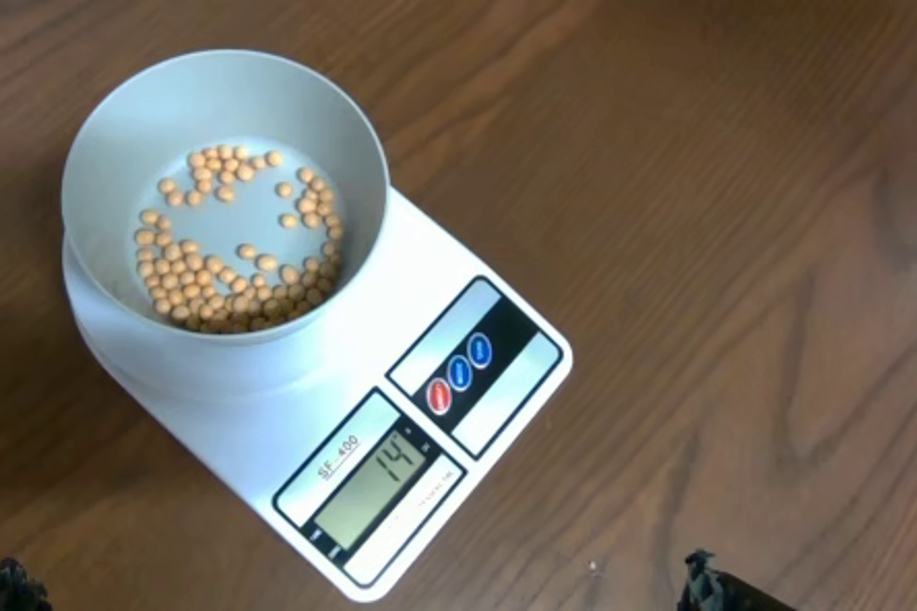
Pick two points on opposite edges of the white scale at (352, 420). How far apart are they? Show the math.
Actual size: about 15.1 cm
Edge pixels: (194, 452), (420, 211)
Apparent size = sqrt((420 - 194)^2 + (452 - 211)^2) = 330 px
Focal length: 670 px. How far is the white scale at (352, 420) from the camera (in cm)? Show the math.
Distance = focal length * actual size / apparent size = 670 * 15.1 / 330 = 30.7 cm
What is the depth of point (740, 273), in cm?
34.7
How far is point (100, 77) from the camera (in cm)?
35.2
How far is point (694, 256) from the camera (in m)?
0.348
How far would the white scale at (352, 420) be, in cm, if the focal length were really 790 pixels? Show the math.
Distance = focal length * actual size / apparent size = 790 * 15.1 / 330 = 36.1 cm
